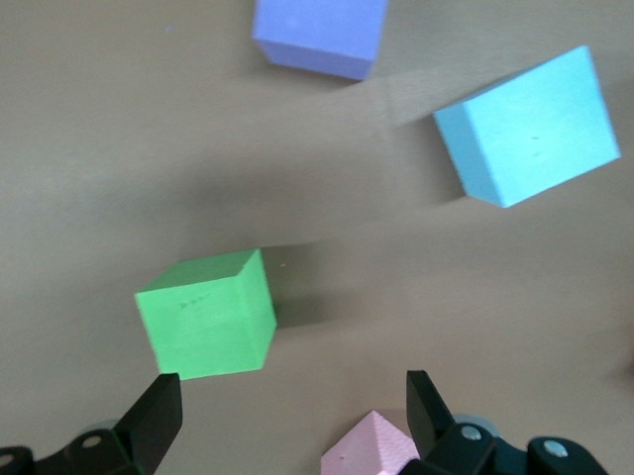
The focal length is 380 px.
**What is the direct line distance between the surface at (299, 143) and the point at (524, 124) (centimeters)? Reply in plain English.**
Around 13.1cm.

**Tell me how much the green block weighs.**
I can't tell the green block's weight from a photo.

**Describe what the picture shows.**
Several coloured blocks are spread out on a plain greyish-brown surface, with two black gripper fingers reaching in from the bottom edge.

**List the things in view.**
Green, light blue, bluish-purple and pink blocks, and black gripper fingers.

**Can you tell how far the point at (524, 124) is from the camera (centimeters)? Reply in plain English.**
19.3cm from the camera.

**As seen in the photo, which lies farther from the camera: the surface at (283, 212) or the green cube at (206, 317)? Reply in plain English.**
The more distant is the surface at (283, 212).

